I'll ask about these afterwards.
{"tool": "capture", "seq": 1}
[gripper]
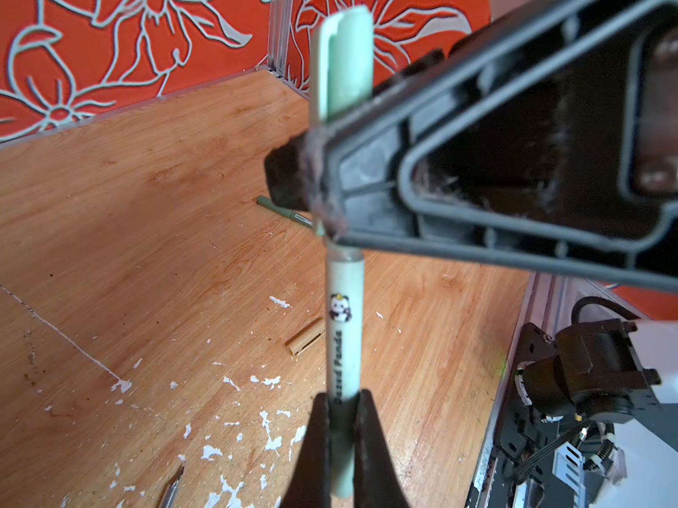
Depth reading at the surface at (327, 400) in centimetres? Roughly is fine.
9 centimeters
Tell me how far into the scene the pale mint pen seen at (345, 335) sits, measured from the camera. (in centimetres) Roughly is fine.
8 centimeters
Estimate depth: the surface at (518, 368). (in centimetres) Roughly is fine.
41 centimeters
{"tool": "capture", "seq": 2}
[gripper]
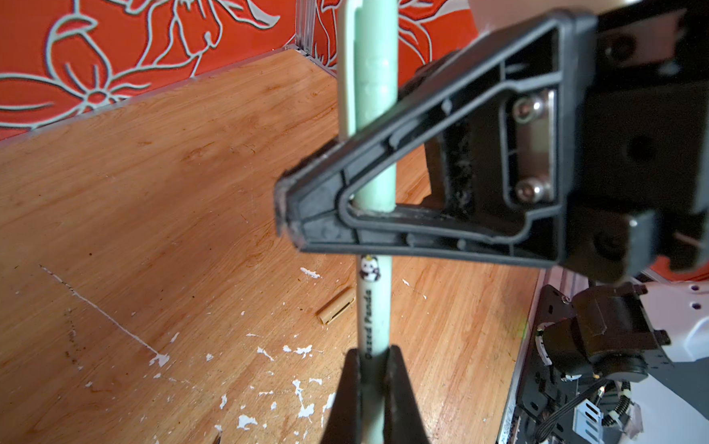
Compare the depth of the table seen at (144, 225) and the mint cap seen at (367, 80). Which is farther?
The table
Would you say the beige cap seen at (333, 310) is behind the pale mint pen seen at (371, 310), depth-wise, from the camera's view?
Yes
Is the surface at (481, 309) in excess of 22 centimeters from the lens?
Yes
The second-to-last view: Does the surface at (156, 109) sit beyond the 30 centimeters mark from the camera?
Yes
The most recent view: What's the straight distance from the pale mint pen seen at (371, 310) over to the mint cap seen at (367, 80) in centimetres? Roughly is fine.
6 centimeters
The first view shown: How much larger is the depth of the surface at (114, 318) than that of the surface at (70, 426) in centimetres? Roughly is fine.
5 centimeters
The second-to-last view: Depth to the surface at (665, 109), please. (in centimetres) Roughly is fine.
5 centimeters
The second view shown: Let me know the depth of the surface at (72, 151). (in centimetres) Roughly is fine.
40 centimeters
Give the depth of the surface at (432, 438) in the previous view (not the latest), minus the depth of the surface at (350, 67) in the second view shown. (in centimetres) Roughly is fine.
27 centimeters
